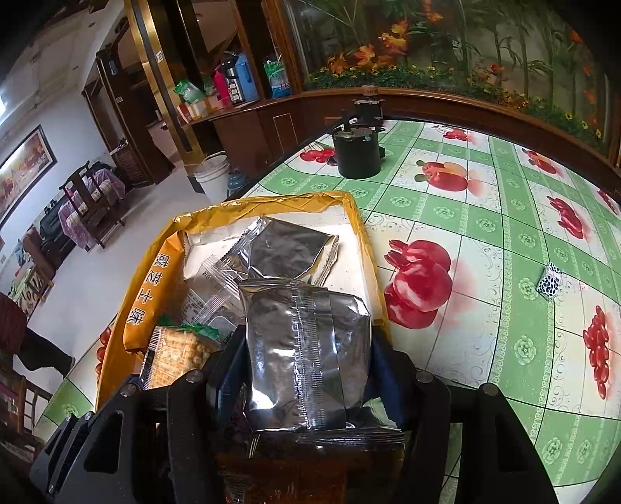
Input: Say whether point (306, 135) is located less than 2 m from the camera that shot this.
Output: Yes.
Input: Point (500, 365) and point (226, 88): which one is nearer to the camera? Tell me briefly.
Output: Pretty sure it's point (500, 365).
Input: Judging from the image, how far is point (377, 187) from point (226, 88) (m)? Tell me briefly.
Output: approx 1.73 m
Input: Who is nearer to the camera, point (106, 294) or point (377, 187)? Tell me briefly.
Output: Closer: point (377, 187)
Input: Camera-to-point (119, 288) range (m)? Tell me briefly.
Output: About 1.50 m.
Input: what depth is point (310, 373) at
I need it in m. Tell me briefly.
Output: Somewhere near 0.10 m.
